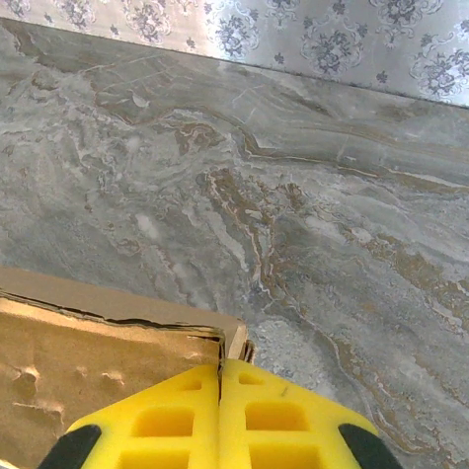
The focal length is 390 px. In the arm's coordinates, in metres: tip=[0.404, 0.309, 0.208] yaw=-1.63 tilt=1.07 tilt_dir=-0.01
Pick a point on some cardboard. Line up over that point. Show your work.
Cardboard: pixel (10, 352)
Where the gripper would land: (247, 464)
Offset right in the picture ≈ -0.066 m
Offset up in the picture ≈ 0.015 m
Picture right, in the arm's axes = (cos(yaw), sin(yaw)) = (cos(-1.63), sin(-1.63)) = (-0.059, -0.998)
Picture up, in the arm's axes = (-sin(yaw), cos(yaw)) = (0.998, -0.059)
Move = offset right × picture right + offset up × picture up = -0.066 × (-0.059, -0.998) + 0.015 × (0.998, -0.059) = (0.019, 0.065) m
New position = tip + move = (0.404, 0.309) + (0.019, 0.065) = (0.423, 0.374) m
Distance to move = √(0.019² + 0.065²) = 0.068 m
Lined up to begin with (within 0.02 m)? 0.068 ≥ 0.02, so no
